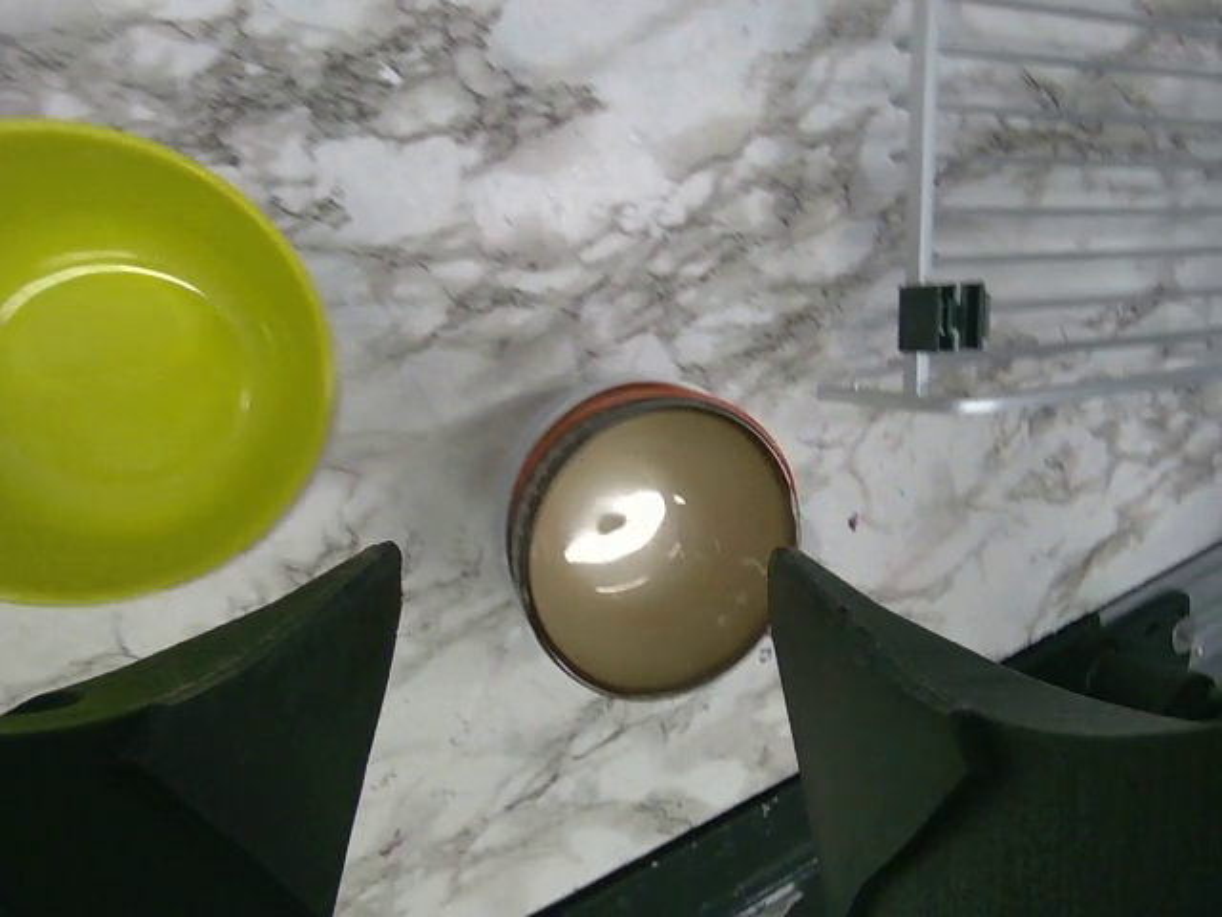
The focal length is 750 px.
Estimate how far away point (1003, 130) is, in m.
0.421
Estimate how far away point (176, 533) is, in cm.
20.7
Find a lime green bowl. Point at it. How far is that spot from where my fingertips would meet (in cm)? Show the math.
Where the fingertips would meet: at (583, 563), depth ≈ 14.9 cm
Lime green bowl: at (167, 377), depth ≈ 21.8 cm
Ahead = object depth - fingertip depth = 21.8 - 14.9 = 6.9 cm
Right of the fingertips ≈ -12.6 cm
Down from the fingertips ≈ -4.5 cm
Distance = √(ahead² + right² + down²) = √(6.9² + (-12.6)² + (-4.5)²) = 15.1 cm
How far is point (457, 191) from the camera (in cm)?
30.9
